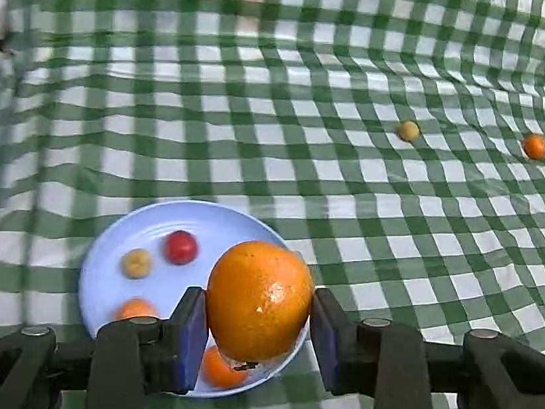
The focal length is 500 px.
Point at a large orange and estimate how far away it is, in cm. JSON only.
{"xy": [259, 302], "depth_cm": 13.2}
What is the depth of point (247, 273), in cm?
13.7
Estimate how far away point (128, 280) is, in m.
0.416
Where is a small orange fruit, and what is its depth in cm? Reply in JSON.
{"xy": [534, 146], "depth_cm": 67.4}
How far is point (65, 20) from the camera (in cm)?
63.1
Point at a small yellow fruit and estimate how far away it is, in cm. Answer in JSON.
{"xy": [408, 130], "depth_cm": 64.1}
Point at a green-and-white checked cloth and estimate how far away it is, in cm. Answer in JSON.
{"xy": [342, 0], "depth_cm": 71.5}
